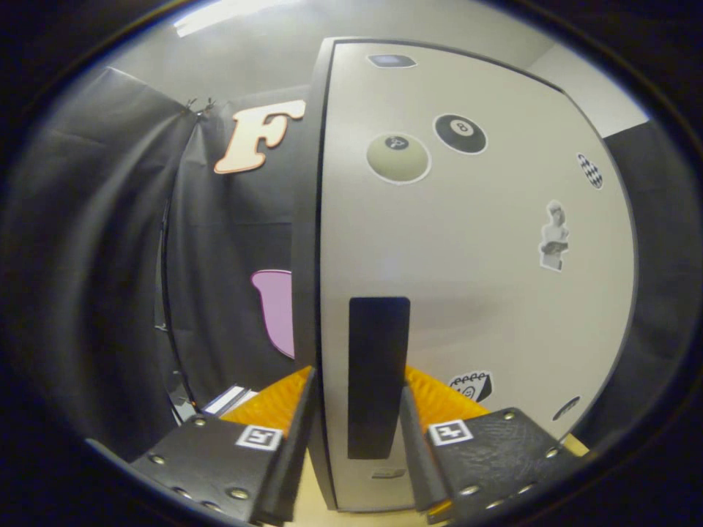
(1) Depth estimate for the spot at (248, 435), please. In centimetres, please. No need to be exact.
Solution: 6 centimetres.
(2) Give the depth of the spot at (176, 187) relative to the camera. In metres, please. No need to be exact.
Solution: 0.62 metres.
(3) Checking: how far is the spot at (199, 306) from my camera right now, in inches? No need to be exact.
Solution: 24 inches.
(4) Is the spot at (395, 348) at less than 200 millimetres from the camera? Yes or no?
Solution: Yes.
